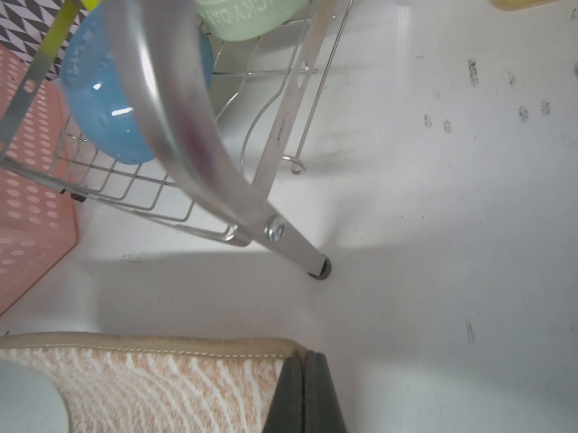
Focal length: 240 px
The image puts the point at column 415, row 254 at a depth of 14.9 cm.
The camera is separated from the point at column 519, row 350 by 12.2 cm.
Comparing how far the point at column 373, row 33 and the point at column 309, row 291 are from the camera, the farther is the point at column 373, row 33.
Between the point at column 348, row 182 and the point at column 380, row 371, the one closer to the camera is the point at column 380, row 371.
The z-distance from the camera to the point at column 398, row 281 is 14.8 cm.
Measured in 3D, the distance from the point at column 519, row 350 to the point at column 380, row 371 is 6.8 cm.
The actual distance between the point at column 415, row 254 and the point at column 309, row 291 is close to 6.9 cm.
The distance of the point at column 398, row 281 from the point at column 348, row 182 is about 6.9 cm.
